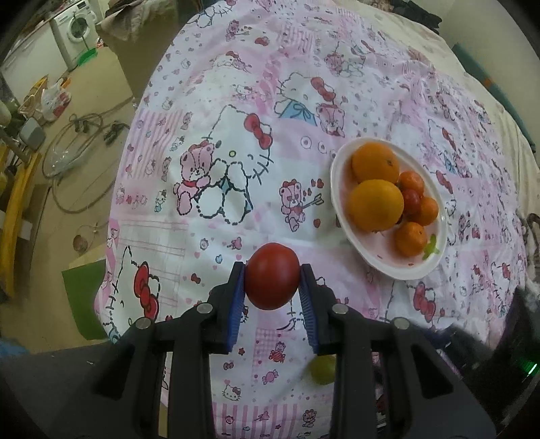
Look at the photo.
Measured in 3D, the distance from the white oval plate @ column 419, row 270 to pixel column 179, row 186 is 11.0 in.
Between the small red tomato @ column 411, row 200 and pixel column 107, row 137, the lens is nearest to the small red tomato @ column 411, row 200.
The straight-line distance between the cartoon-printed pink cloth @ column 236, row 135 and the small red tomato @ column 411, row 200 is 8.7 in.
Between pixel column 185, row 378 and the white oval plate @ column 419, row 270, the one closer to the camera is pixel column 185, row 378.
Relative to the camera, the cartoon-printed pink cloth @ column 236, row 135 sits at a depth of 8.2 in.
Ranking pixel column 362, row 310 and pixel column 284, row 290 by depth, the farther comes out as pixel column 362, row 310.
